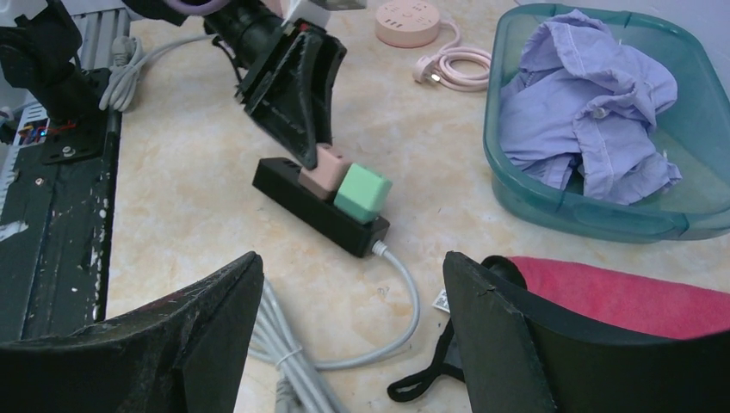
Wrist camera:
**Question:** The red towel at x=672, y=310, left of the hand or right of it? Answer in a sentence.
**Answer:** In this image, the red towel at x=672, y=310 sits on the gripper's right.

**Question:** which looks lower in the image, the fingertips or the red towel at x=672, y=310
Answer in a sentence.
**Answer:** The red towel at x=672, y=310 is lower in the image.

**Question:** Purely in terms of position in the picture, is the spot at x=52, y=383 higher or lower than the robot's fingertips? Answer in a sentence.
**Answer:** In the picture, the spot at x=52, y=383 appears lower than the robot's fingertips.

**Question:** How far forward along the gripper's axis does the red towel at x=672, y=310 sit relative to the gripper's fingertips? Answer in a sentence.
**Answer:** The axial distance from the jaws to the red towel at x=672, y=310 is 6.4cm.

